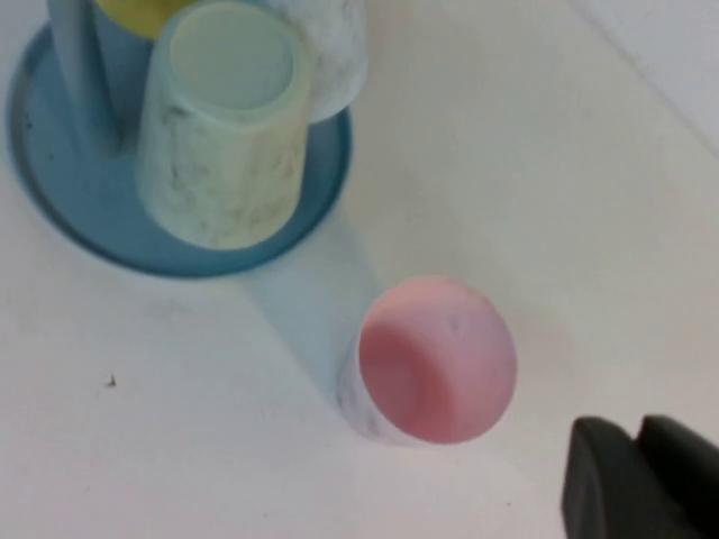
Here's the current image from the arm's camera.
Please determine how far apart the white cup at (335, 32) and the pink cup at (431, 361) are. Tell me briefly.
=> About 0.175 m apart.
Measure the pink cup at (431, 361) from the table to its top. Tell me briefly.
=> Its top is 0.084 m up.
